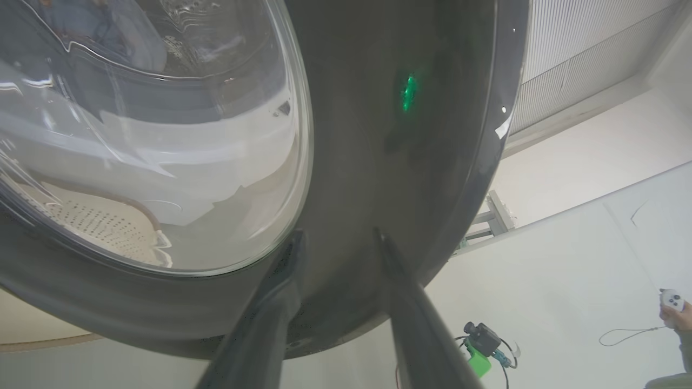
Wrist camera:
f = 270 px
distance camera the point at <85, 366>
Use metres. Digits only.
0.395
